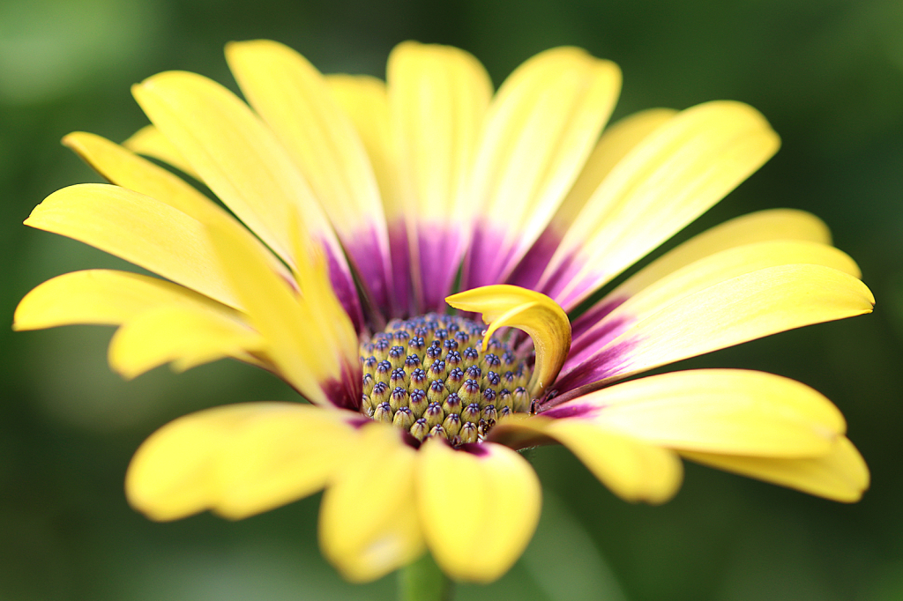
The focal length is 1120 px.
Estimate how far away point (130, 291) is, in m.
0.075
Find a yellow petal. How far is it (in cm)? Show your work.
Pixel: (715, 412)
Opposite edges: (550, 410), (845, 423)
Span in pixels = sqrt((845 - 550)^2 + (423 - 410)^2) = 295 px
Physical span ≈ 1.9 cm
Distance = focal length * physical span / span in pixels = 1120 * 1.9 / 295 = 7.2 cm
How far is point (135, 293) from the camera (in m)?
0.075
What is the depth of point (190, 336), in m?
0.067
